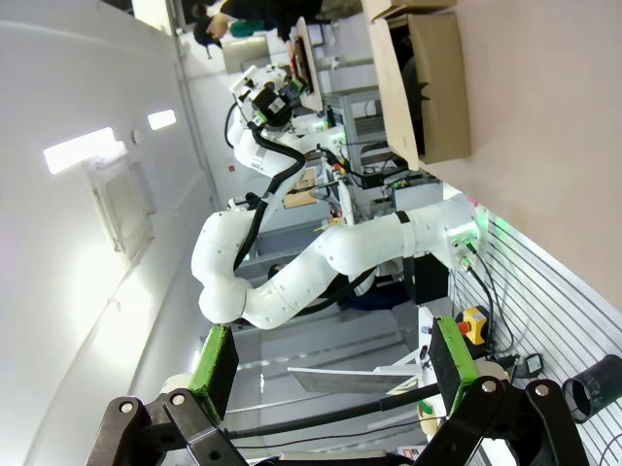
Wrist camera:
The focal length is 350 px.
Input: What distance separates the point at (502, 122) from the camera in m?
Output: 0.42 m from the camera.
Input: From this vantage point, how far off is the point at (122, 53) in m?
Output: It's roughly 3.17 m from the lens.
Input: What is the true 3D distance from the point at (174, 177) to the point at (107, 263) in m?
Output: Looks like 2.05 m.
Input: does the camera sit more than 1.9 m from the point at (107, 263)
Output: Yep.
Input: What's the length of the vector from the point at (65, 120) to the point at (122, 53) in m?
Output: Roughly 1.59 m.
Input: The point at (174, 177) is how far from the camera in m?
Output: Somewhere near 4.23 m.
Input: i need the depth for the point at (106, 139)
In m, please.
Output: About 2.70 m from the camera.
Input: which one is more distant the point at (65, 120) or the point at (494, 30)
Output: That's the point at (65, 120).
